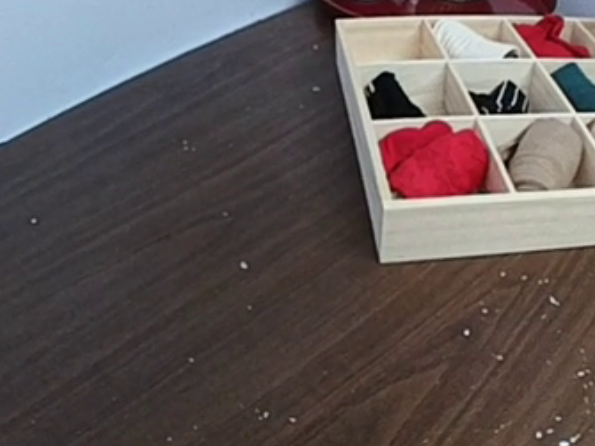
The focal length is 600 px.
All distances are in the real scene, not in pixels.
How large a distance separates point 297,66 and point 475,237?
29.1 centimetres

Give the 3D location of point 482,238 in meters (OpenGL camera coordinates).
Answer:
(0.122, -0.010, -0.382)

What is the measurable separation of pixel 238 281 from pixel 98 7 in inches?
13.30

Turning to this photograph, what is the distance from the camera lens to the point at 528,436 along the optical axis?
29.7 centimetres

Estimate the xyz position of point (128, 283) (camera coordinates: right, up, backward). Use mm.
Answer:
(-114, -41, -390)

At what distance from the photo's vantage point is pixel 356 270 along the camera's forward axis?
0.39 meters

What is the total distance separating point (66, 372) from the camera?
0.34m

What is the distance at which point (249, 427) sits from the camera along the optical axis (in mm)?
312

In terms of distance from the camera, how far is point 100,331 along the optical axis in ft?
1.19

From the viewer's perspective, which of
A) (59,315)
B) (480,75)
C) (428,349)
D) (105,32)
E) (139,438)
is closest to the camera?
(139,438)

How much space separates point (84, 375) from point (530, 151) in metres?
0.33

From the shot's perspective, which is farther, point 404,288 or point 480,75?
point 480,75

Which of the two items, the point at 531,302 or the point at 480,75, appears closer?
the point at 531,302

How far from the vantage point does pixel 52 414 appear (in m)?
0.32

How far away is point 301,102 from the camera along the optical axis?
0.54m

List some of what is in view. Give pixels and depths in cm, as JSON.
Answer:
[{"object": "wooden box", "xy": [563, 221], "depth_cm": 37.4}]

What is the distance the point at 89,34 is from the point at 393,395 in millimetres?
451

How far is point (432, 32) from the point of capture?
20.77 inches
